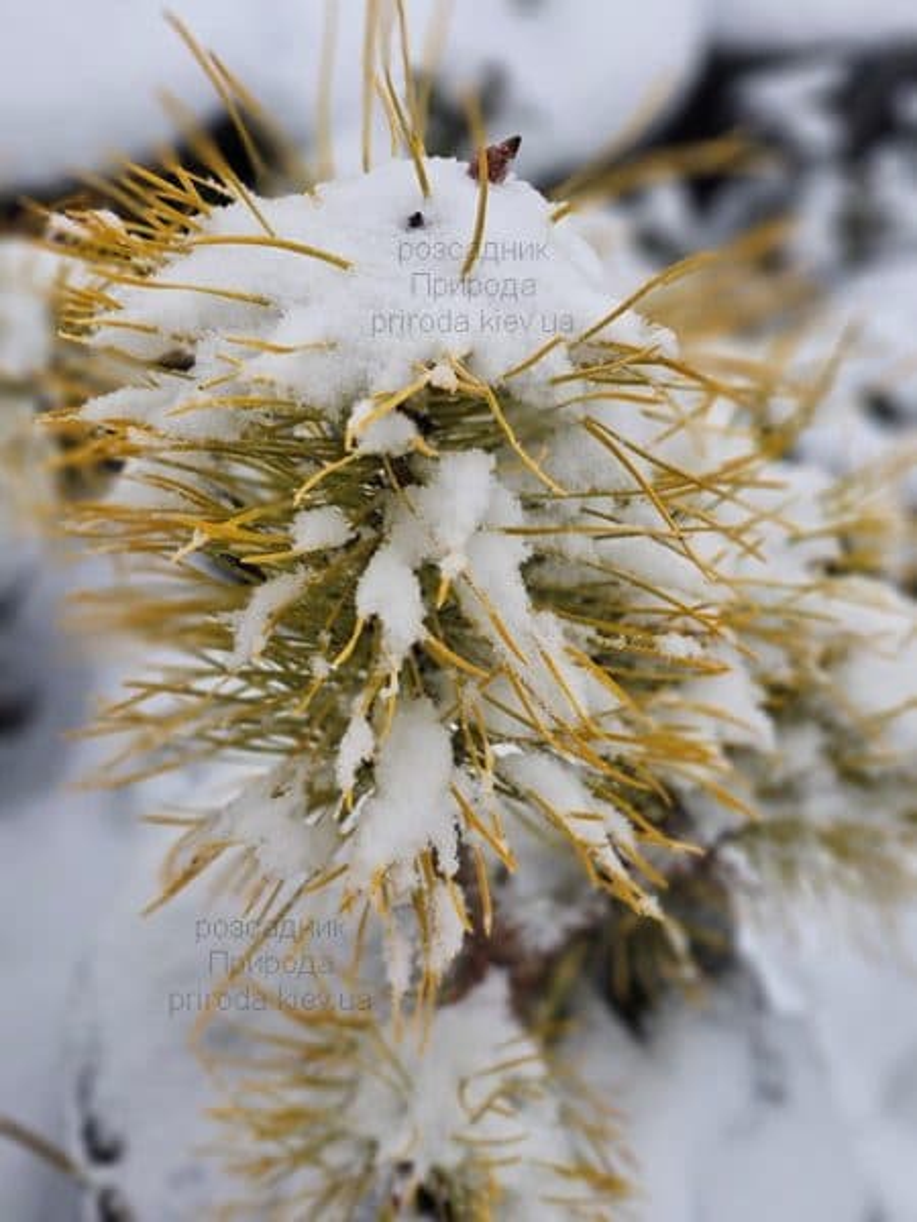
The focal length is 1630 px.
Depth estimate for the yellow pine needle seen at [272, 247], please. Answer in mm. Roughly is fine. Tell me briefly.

The camera sees the yellow pine needle seen at [272, 247] at a depth of 273 mm.

